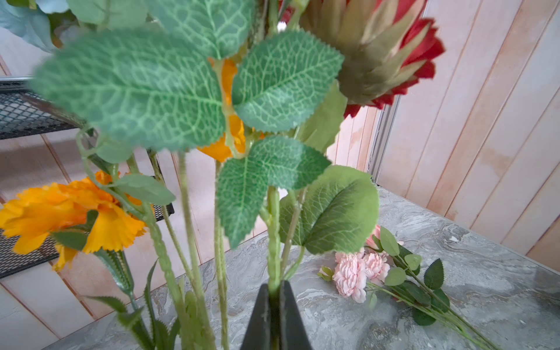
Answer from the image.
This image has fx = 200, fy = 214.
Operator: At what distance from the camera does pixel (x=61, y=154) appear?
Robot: 26.6 centimeters
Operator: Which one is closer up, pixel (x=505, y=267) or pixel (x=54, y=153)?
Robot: pixel (x=54, y=153)
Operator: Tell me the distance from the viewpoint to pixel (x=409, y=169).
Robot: 68.9 centimeters
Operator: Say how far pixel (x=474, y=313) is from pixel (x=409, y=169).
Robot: 42.8 centimeters
